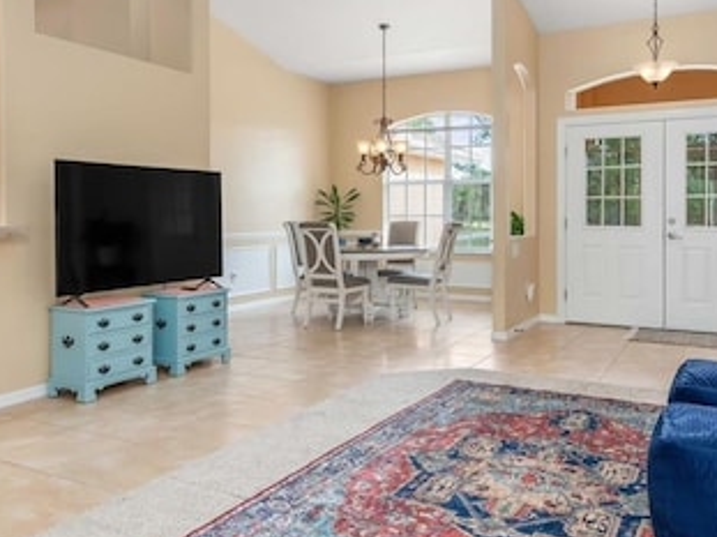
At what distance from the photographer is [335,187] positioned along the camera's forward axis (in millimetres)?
9433

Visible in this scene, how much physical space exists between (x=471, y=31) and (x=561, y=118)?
144 cm

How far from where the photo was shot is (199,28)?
5.18 m

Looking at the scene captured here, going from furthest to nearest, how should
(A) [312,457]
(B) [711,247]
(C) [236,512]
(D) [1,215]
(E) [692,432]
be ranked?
(B) [711,247]
(D) [1,215]
(A) [312,457]
(C) [236,512]
(E) [692,432]

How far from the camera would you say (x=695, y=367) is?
284 centimetres

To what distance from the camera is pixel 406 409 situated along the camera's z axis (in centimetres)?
387

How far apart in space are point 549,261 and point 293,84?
417cm

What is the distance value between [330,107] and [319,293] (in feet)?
11.8

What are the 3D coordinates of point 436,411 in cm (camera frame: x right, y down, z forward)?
(45, 80, 382)

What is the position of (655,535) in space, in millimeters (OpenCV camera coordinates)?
(975, 865, 2191)

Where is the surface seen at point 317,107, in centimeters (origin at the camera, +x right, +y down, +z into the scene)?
(-58, -233, 920)

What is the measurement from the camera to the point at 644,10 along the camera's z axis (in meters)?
6.10

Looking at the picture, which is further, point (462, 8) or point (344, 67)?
point (344, 67)

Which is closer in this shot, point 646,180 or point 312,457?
point 312,457

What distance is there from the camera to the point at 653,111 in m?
6.31

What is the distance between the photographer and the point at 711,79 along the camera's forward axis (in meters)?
6.56

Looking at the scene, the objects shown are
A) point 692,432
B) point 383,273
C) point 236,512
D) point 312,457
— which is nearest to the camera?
point 692,432

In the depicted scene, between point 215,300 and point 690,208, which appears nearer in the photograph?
point 215,300

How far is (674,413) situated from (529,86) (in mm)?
5095

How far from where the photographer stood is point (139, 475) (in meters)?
2.98

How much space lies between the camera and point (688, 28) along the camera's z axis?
6108 millimetres

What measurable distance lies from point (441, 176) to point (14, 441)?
21.4 ft

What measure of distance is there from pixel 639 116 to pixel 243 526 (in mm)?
5658
